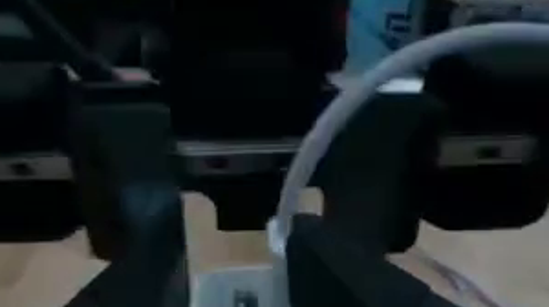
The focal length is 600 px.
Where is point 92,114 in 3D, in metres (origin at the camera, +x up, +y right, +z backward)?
(0.010, -0.046, -0.144)

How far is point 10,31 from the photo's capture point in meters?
0.83

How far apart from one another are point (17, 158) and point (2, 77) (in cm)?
2.3

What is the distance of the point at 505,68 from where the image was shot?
15.6cm

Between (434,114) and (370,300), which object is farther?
(434,114)

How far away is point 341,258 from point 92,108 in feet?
0.28

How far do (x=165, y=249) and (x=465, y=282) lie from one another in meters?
0.35

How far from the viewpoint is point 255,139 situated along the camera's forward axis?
0.573 ft

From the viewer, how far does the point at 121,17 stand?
84.6cm

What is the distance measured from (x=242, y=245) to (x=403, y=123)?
0.27 metres

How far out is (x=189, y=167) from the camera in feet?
0.56

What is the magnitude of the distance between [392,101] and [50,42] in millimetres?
494

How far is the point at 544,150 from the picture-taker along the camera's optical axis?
174mm

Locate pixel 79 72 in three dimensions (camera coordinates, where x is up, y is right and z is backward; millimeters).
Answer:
(83, -198, -575)

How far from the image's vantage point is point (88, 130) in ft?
0.48

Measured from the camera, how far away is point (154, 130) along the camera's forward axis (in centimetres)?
14.4

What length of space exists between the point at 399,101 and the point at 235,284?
0.06m

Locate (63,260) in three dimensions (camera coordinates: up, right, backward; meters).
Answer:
(-0.071, -0.140, -0.376)

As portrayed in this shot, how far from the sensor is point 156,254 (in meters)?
0.08
